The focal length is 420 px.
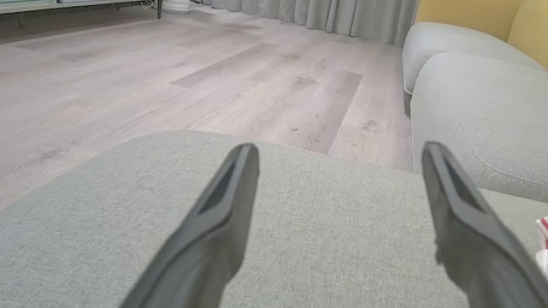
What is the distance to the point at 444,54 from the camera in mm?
1471

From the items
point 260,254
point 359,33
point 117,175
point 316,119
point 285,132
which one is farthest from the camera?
point 359,33

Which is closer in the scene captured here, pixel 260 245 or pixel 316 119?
pixel 260 245

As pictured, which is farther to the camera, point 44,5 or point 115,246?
point 44,5

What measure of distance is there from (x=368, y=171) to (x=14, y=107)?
1277 mm

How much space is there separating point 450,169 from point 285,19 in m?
3.825

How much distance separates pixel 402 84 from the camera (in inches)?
91.18

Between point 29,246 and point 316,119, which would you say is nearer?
point 29,246

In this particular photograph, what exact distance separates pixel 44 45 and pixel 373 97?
152.5 cm

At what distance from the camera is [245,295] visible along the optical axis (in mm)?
275

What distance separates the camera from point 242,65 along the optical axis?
2.185 meters

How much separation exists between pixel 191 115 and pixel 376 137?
2.210 ft

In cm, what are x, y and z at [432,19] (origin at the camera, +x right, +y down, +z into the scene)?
(105.1, -90.1, 262.9)

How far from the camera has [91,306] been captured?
264 millimetres

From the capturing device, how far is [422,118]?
1.142 m

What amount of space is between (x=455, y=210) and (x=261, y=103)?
1631 millimetres

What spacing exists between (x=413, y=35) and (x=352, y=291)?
2235 millimetres

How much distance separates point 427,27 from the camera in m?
2.261

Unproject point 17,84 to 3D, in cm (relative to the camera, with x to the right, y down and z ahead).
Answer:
(-87.6, -24.4, 154.9)

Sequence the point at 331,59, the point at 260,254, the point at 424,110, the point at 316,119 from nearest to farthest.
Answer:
1. the point at 260,254
2. the point at 424,110
3. the point at 316,119
4. the point at 331,59

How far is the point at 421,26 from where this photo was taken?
236.0 centimetres

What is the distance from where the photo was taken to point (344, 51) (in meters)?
2.882

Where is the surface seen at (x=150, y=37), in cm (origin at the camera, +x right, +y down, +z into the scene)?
(-68.4, -66.0, 242.9)
